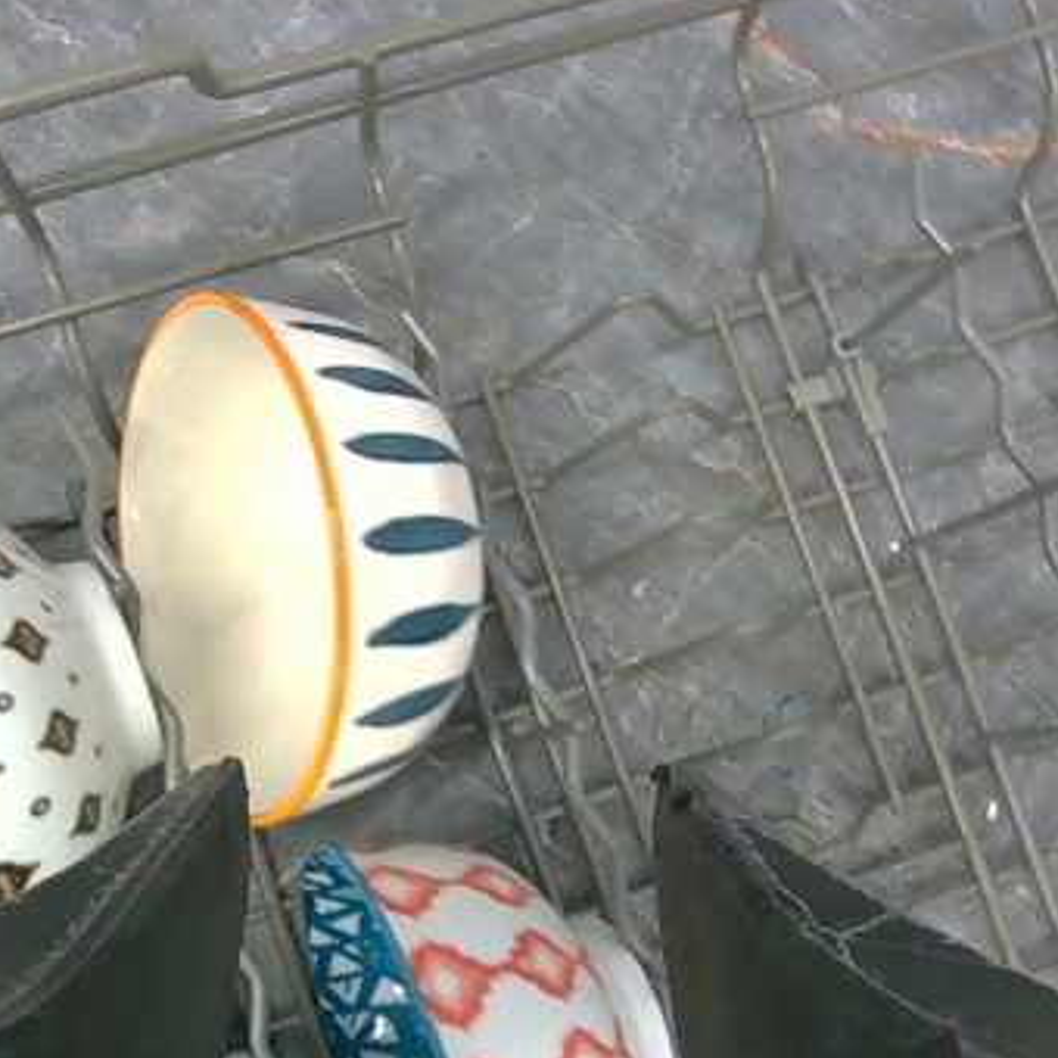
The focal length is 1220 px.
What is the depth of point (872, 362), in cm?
35.1
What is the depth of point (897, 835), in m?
0.339
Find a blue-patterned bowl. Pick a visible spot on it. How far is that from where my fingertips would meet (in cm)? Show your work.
Where the fingertips would meet: at (448, 807), depth ≈ 14.9 cm
Blue-patterned bowl: at (300, 549), depth ≈ 22.5 cm
Ahead = object depth − fingertip depth = 22.5 − 14.9 = 7.6 cm
Right of the fingertips ≈ -2.8 cm
Down from the fingertips ≈ -3.9 cm
Straight-line distance = √(ahead² + right² + down²) = √(7.6² + (-2.8)² + (-3.9)²) = 9.0 cm
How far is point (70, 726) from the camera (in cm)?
23.0
